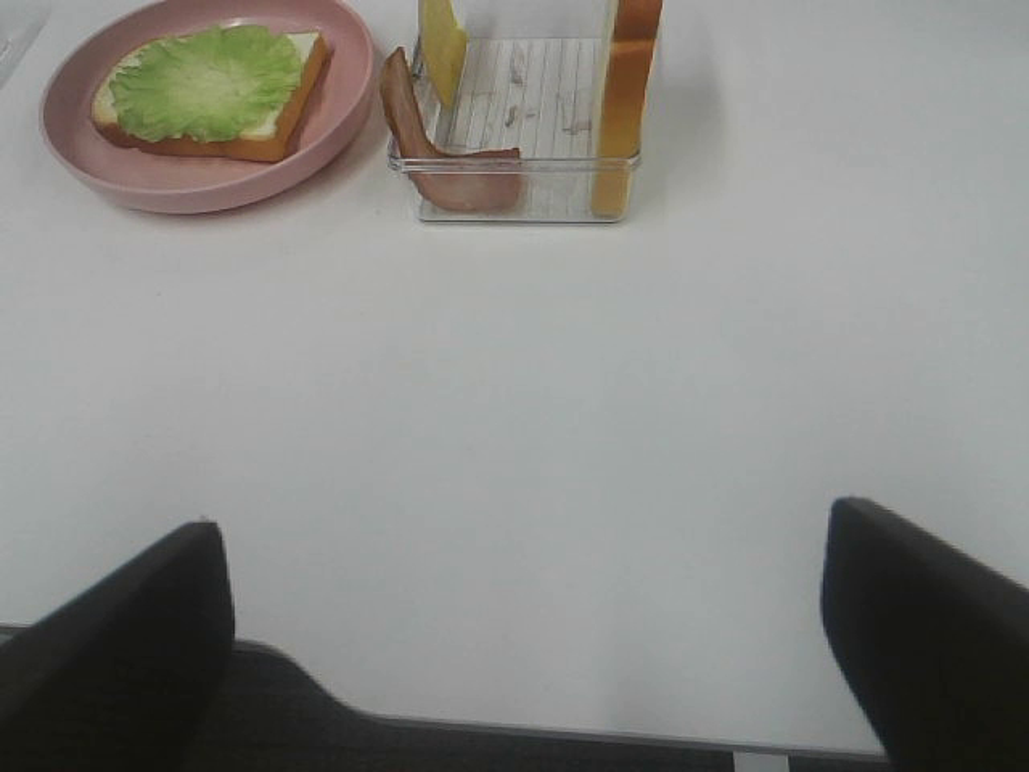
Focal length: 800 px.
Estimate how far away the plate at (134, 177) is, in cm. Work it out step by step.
Physical size ~ 19.5 cm
Opposite edges: (42, 106), (370, 106)
Size in the image = 370 - 42 = 328 px
Depth = focal length * physical size / size in the image = 800 * 19.5 / 328 = 47.6 cm
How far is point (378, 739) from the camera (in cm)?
30.5
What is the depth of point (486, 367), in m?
0.394
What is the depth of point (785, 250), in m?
0.422
